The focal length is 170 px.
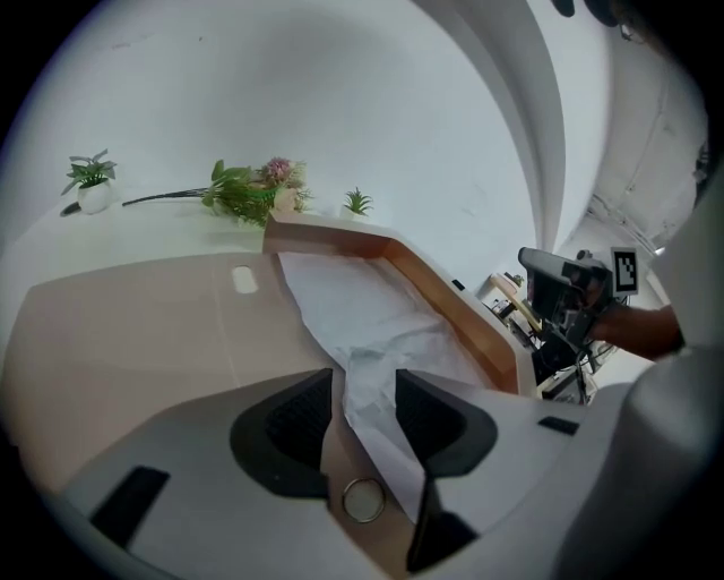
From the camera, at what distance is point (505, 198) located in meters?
0.64

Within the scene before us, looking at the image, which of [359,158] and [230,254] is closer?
[230,254]

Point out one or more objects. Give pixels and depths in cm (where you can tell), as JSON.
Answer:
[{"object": "paper", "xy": [363, 306], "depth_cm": 18.6}, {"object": "open brown folder", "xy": [136, 330]}]

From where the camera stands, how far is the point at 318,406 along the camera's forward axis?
0.09 m

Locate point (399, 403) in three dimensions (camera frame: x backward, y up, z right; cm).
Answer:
(-9.8, -7.5, 2.2)

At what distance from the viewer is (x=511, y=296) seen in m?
1.17

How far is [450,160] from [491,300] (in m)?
2.23

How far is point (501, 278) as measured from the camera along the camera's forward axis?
1277 millimetres

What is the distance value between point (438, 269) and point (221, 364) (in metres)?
0.27

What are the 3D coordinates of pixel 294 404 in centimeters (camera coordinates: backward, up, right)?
(-7.2, -5.8, -3.6)

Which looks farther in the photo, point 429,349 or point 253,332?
point 429,349

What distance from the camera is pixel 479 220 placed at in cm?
67.0

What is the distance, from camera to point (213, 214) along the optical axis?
19.0 cm

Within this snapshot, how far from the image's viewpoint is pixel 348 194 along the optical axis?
33.6 cm

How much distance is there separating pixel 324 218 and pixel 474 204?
0.67 m

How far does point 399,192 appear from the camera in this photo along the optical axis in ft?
1.39

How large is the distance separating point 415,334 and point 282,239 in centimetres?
18.3
